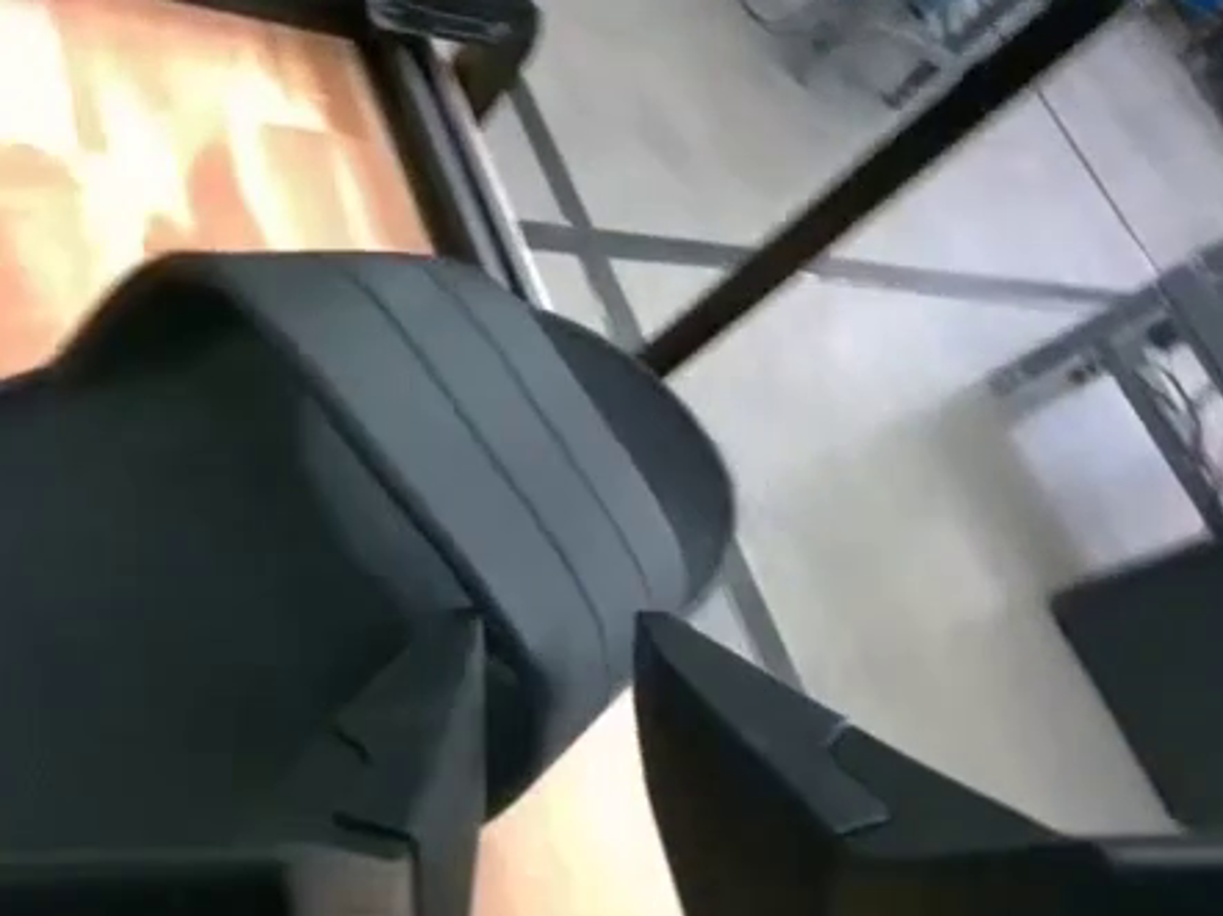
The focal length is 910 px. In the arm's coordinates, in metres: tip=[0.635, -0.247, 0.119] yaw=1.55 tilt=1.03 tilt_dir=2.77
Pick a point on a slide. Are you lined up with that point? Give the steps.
Slide: at (540, 679)
Where the gripper would land if it went straight down: (505, 693)
Gap right in the image ≈ 0.005 m
Gap up in the image ≈ 0.003 m
Image right, in the arm's axes = (cos(yaw), sin(yaw)) = (cos(1.55), sin(1.55)) = (0.021, 1.000)
Image up, in the arm's axes = (-sin(yaw), cos(yaw)) = (-1.000, 0.021)
Move = gap right × image right + gap up × image up = 0.005 × (0.021, 1.000) + 0.003 × (-1.000, 0.021) = (-0.003, 0.005) m
New position = tip + move = (0.635, -0.247) + (-0.003, 0.005) = (0.632, -0.242) m
Length of the move = √((-0.003)² + 0.005²) = 0.006 m
Lined up (within 0.02 m)? 0.006 < 0.02, so yes
